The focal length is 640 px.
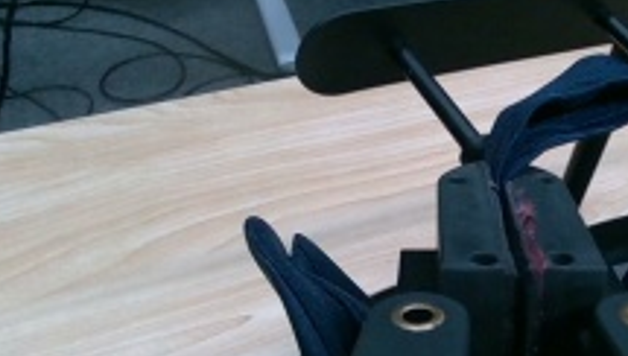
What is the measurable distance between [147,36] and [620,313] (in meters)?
1.594

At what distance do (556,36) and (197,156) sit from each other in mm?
269

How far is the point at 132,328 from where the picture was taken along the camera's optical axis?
0.323 meters

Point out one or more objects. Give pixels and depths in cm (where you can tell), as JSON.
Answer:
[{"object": "dark blue fabric strap", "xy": [588, 106]}, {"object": "black rack", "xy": [573, 13], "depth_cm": 16.8}]

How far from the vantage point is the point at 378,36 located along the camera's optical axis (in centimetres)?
15.2

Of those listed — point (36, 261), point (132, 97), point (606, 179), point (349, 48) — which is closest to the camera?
point (349, 48)

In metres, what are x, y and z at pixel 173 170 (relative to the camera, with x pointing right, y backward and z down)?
(-0.080, -0.394, -0.004)

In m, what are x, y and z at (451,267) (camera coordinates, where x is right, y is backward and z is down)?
(0.017, -0.079, 0.011)

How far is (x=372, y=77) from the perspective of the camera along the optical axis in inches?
6.29

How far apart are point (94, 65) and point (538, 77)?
1.237 metres

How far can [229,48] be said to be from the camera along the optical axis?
60.48 inches

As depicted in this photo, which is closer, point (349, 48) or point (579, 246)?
point (579, 246)

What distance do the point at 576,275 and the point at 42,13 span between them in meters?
1.738

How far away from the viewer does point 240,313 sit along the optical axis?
326 millimetres

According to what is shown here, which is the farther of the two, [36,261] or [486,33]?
[36,261]

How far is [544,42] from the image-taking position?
0.171 m

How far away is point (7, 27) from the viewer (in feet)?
5.188

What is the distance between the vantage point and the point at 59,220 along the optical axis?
1.218ft
